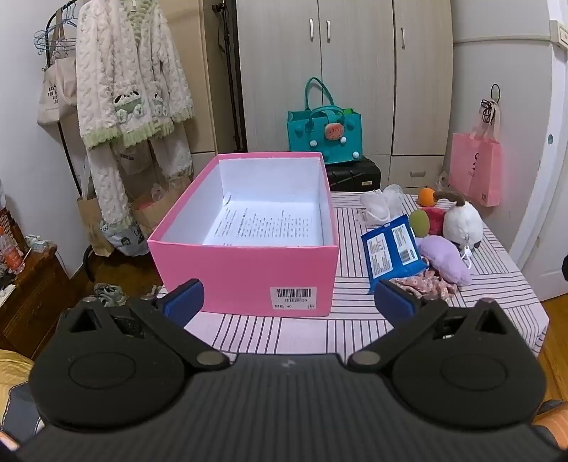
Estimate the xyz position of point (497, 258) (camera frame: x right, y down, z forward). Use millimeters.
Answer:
(380, 72, 362)

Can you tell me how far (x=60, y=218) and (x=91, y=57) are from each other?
0.90 meters

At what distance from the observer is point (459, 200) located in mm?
363

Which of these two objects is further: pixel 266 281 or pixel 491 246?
pixel 491 246

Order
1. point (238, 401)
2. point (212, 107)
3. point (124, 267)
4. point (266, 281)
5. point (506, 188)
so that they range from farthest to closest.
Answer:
point (124, 267), point (212, 107), point (506, 188), point (266, 281), point (238, 401)

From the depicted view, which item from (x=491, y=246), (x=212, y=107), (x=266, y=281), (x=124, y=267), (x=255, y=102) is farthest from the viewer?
(x=124, y=267)

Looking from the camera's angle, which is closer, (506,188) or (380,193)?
(380,193)

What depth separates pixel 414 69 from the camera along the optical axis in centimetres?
100.4

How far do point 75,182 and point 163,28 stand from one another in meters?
0.93

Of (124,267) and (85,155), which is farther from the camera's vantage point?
(124,267)

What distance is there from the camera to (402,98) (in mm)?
1085

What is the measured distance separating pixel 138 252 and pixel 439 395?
1.39 m

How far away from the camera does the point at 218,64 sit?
115.2 centimetres

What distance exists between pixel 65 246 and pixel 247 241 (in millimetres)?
1298

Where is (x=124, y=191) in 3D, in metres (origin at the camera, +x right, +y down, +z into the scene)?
(-0.611, -0.103, 0.861)

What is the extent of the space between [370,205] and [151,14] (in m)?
1.11

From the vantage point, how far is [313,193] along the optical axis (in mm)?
524

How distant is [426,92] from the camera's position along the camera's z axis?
1.06 meters

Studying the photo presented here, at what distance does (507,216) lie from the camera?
2.566 feet

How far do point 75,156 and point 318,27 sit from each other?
1.36m

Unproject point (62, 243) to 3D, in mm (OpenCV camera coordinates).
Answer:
(-1199, 134, 1034)

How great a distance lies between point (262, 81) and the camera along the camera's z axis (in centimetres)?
101.7

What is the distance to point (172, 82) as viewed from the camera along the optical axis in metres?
0.94
